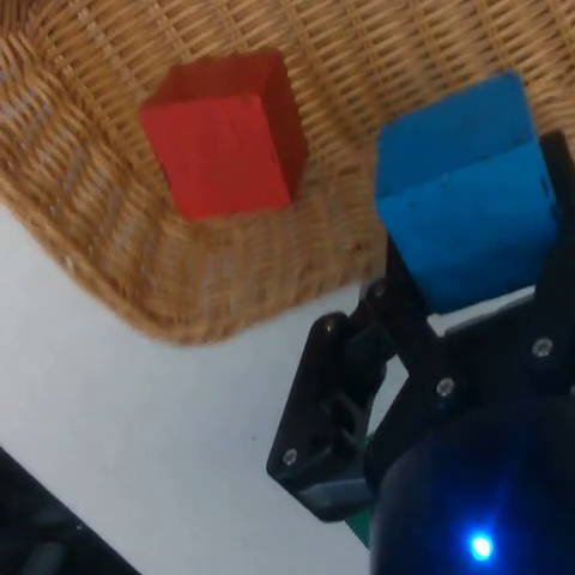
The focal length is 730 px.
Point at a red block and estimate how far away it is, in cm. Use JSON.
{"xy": [222, 120], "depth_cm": 28.4}
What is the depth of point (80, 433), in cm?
49.9
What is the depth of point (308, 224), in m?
0.348
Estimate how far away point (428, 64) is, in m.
0.319
